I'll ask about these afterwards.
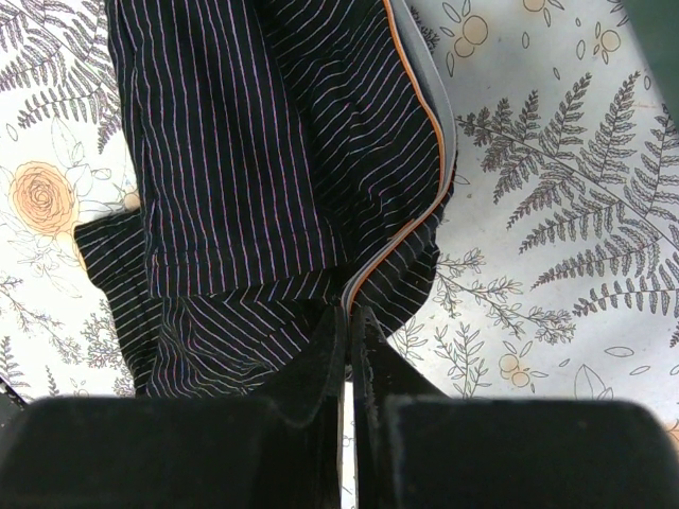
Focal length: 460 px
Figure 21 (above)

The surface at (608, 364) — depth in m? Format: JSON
{"estimate_m": 0.209}
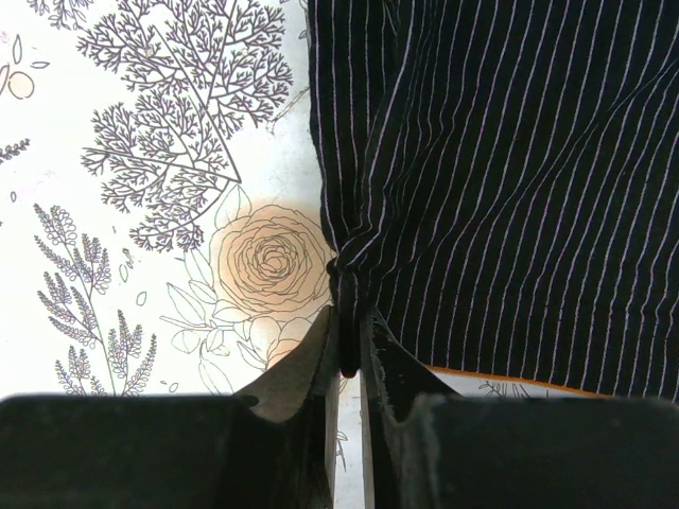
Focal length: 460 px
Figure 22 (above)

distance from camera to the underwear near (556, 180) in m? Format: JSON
{"estimate_m": 0.143}
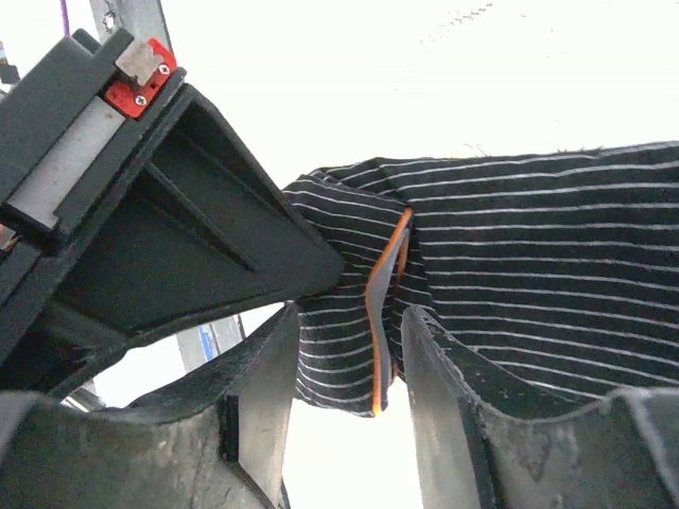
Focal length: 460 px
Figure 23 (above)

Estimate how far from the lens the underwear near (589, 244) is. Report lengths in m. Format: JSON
{"estimate_m": 0.125}
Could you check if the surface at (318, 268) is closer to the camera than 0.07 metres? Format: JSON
{"estimate": false}
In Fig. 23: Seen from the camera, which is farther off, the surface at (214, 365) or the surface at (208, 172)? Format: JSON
{"estimate": "surface at (208, 172)"}
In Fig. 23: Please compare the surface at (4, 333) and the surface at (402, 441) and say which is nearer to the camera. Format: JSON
{"estimate": "surface at (4, 333)"}
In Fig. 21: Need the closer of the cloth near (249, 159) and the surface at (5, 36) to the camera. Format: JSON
{"estimate": "cloth near (249, 159)"}
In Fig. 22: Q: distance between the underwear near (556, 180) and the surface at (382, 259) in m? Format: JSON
{"estimate_m": 0.061}
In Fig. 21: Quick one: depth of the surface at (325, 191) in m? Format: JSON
{"estimate_m": 0.193}
